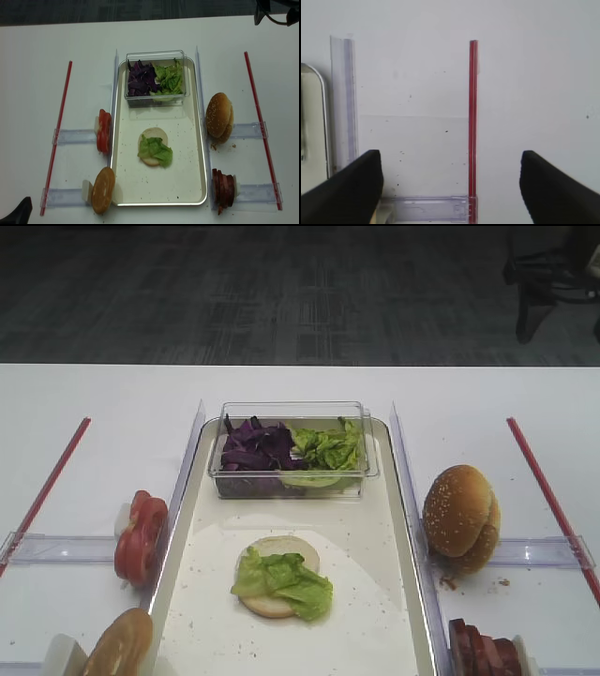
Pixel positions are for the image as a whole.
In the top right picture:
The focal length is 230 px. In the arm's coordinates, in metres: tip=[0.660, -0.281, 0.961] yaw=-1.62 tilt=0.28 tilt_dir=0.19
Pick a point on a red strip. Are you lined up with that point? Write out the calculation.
Red strip: at (473, 117)
Going straight down, the gripper lands at: (460, 115)
Gap right in the image: about 0.018 m
Gap up in the image: about -0.003 m
Image right, in the arm's axes = (cos(yaw), sin(yaw)) = (cos(-1.62), sin(-1.62)) = (-0.049, -0.999)
Image up, in the arm's axes = (-sin(yaw), cos(yaw)) = (0.999, -0.049)
Move = gap right * image right + gap up * image up = 0.018 * (-0.049, -0.999) + (-0.003) * (0.999, -0.049) = (-0.004, -0.018) m
Target = tip + move = (0.660, -0.281) + (-0.004, -0.018) = (0.656, -0.299) m
Length of the move = sqrt((-0.004)^2 + (-0.018)^2) = 0.018 m
Lined up (within 0.02 m)? 0.018 < 0.02, so yes
